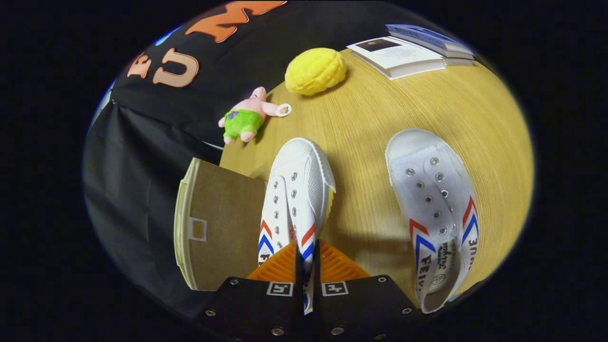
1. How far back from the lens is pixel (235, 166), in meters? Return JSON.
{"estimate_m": 0.529}
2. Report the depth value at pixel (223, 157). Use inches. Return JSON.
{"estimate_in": 25.6}
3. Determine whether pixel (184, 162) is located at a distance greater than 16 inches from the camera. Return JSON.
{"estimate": true}
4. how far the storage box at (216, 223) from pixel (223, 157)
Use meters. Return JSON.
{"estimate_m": 0.531}
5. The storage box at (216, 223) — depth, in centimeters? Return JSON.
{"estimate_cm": 22.1}
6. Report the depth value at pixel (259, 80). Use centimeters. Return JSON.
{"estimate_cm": 58.9}
